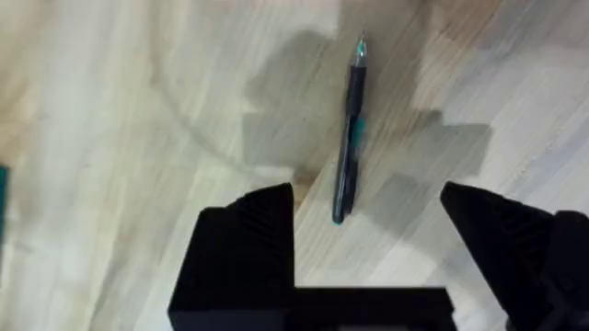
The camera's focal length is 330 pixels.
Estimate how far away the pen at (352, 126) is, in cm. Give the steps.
True size ≈ 14.4 cm
Edges: (341, 221), (364, 36)
Size in pixels = √((364 − 341)² + (221 − 36)²) = 186 px
Depth = focal length × true size ÷ size in pixels = 330 × 14.4 ÷ 186 = 25.5 cm
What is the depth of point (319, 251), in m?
0.30
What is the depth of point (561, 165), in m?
0.25
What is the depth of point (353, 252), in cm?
30.2
